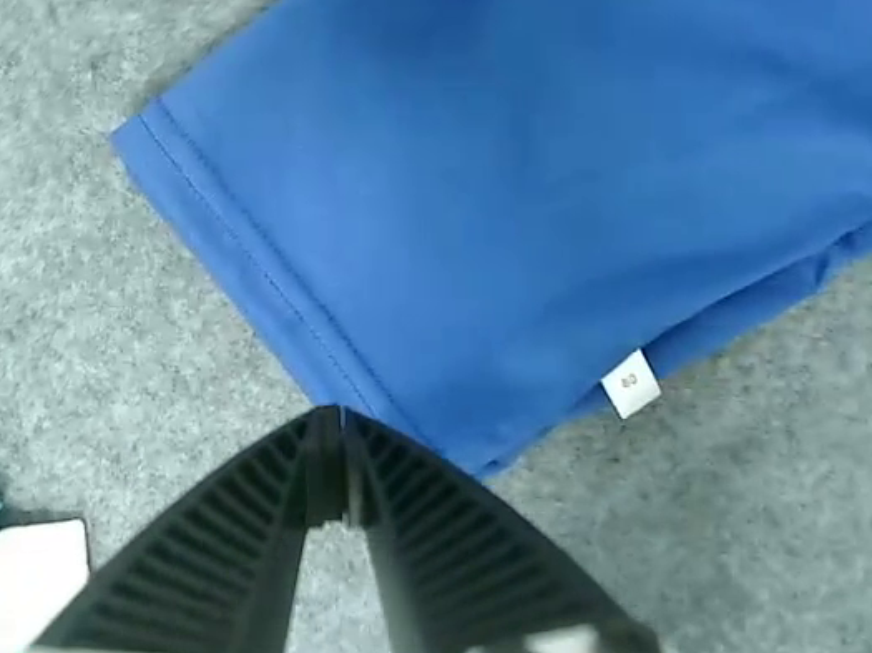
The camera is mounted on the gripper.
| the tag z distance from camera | 22.8 cm |
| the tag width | 1.5 cm |
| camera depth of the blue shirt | 21.5 cm |
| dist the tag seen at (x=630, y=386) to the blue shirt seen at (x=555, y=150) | 7.5 cm |
